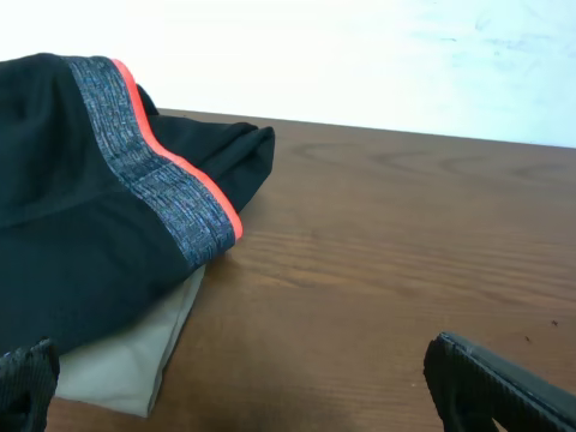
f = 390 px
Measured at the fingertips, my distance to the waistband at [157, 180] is 158 millimetres.
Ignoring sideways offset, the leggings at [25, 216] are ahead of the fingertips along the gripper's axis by 104 millimetres.
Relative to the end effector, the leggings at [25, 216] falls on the left.
